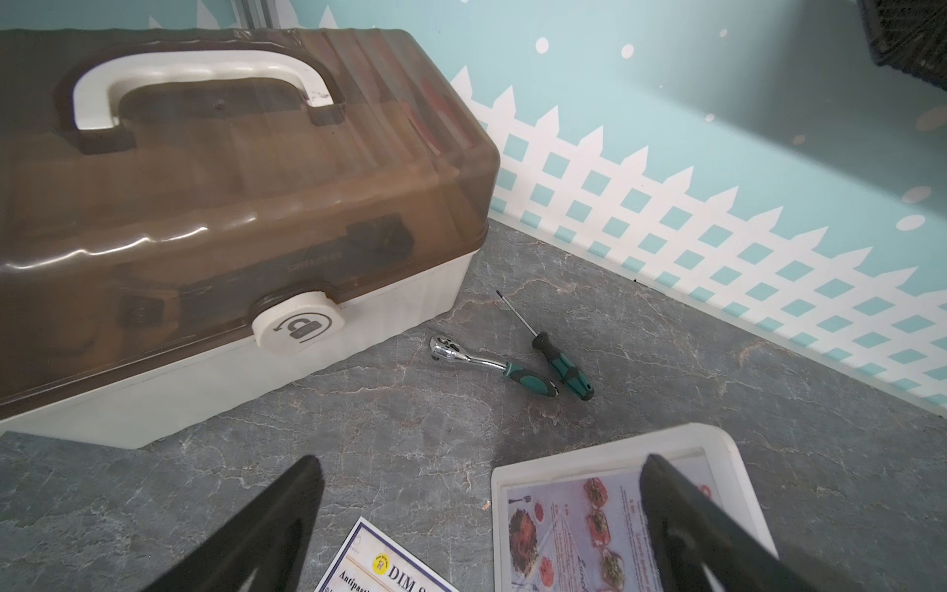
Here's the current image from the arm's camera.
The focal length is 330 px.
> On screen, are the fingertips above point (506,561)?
yes
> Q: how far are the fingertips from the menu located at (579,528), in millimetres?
168
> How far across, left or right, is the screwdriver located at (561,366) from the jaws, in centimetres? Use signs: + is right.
9.6
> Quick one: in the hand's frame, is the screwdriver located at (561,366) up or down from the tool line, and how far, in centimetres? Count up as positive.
-15.8
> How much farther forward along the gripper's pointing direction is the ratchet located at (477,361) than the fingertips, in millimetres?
235
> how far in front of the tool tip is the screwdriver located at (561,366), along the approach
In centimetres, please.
23.8
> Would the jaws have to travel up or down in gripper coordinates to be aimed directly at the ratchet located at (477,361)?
down
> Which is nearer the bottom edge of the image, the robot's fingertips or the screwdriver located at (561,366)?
the robot's fingertips
